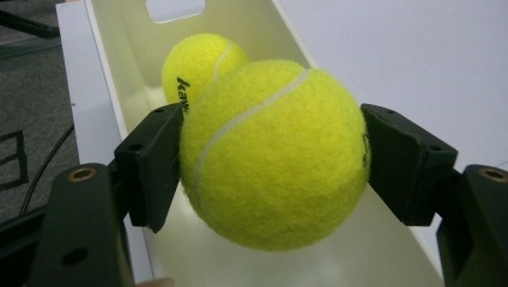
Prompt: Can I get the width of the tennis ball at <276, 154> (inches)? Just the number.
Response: 2.6

